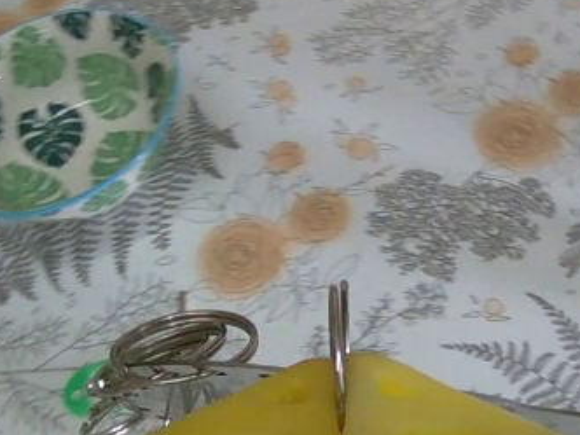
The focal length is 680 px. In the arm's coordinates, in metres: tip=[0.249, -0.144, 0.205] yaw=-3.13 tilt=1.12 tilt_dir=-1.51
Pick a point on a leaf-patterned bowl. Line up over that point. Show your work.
Leaf-patterned bowl: at (51, 119)
Where the gripper would land: below the image
Gap right in the image ≈ -0.173 m
Gap up in the image ≈ 0.205 m
Image right, in the arm's axes = (cos(yaw), sin(yaw)) = (cos(-3.13), sin(-3.13)) = (-1.000, -0.012)
Image up, in the arm's axes = (-sin(yaw), cos(yaw)) = (0.012, -1.000)
Move = gap right · image right + gap up · image up = -0.173 · (-1.000, -0.012) + 0.205 · (0.012, -1.000) = (0.175, -0.203) m
Goal = tip + move = (0.249, -0.144) + (0.175, -0.203) = (0.424, -0.347) m
Length of the move = √(0.175² + (-0.203)²) = 0.268 m
Already lined up (within 0.02 m)? 0.268 ≥ 0.02, so no
